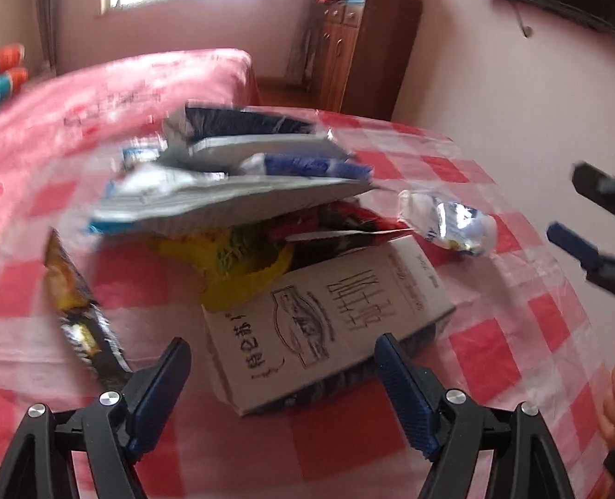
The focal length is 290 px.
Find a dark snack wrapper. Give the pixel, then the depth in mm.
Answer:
(78, 310), 126 mm

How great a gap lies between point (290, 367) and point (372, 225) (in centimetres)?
8.2

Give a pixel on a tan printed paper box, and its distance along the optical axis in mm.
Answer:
(328, 315), 129 mm

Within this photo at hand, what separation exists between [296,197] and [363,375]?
0.089 metres

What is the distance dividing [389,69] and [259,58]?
1304 millimetres

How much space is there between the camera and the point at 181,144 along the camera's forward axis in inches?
6.81

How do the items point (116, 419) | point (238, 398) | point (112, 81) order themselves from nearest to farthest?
1. point (116, 419)
2. point (238, 398)
3. point (112, 81)

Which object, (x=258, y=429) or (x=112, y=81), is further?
(x=112, y=81)

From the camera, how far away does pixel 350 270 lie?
14.5 centimetres

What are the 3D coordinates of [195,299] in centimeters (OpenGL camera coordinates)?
(-6.6, -3.0, -15.7)

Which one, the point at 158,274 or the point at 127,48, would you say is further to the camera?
the point at 127,48

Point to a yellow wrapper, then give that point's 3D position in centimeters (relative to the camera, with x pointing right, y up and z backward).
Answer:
[236, 264], at (-3.2, -0.7, -12.3)

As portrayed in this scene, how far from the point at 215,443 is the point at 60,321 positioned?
12.6cm

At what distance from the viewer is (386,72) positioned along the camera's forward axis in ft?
4.073

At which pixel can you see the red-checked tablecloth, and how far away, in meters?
(323,472), 0.106 meters

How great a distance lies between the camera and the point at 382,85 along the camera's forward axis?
130.2 cm

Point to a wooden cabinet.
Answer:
(360, 51)

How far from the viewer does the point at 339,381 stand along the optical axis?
0.119 m

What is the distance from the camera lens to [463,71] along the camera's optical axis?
0.839 meters

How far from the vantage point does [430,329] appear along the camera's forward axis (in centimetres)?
14.0

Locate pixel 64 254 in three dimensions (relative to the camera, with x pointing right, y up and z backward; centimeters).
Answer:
(-16.5, -0.1, -14.1)

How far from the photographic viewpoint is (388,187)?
0.268 m

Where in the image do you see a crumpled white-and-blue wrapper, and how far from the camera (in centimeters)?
[448,222], 21.8 centimeters
